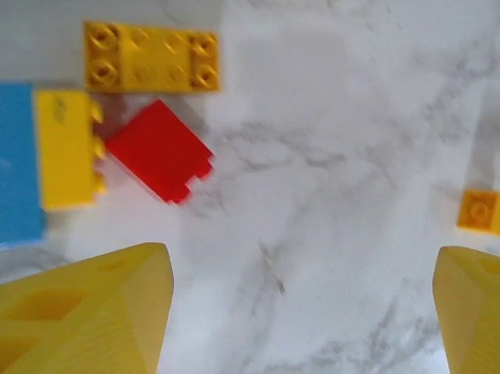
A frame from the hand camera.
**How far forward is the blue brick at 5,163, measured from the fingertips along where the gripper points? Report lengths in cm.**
6.2

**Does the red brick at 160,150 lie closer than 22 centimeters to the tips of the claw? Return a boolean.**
true

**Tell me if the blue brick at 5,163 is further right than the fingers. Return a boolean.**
false

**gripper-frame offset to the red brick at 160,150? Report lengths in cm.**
left by 6.5, then down by 2.3, then forward by 8.9

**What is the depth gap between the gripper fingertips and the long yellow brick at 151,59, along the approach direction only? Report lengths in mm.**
120

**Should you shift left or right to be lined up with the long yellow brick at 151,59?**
left

